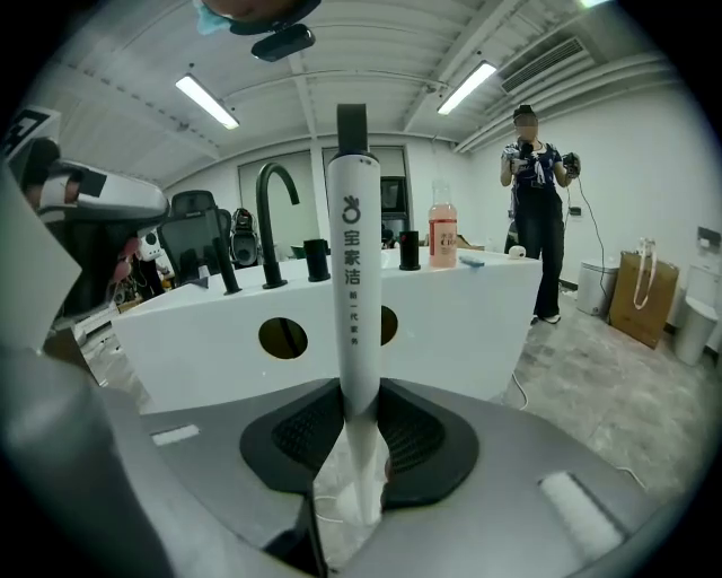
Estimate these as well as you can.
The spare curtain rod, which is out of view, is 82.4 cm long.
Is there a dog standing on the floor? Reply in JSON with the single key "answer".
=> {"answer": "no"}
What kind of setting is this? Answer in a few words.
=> An indoor room with bathroom fixtures
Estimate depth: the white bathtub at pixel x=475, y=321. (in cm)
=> I'd say 38.3 cm.
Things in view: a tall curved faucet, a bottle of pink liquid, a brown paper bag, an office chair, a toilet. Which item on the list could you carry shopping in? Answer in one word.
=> Bag
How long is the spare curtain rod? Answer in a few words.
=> 82.4 cm
